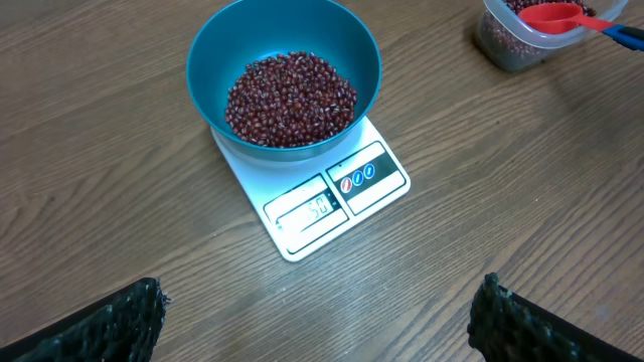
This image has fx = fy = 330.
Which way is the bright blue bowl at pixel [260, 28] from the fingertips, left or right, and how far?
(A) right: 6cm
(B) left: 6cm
B

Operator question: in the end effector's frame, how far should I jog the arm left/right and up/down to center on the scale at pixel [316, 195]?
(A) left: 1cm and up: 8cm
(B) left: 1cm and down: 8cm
B

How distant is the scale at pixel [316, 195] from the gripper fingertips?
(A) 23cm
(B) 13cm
A

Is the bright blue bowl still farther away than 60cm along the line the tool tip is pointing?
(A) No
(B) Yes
A

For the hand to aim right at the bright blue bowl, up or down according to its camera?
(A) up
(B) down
A

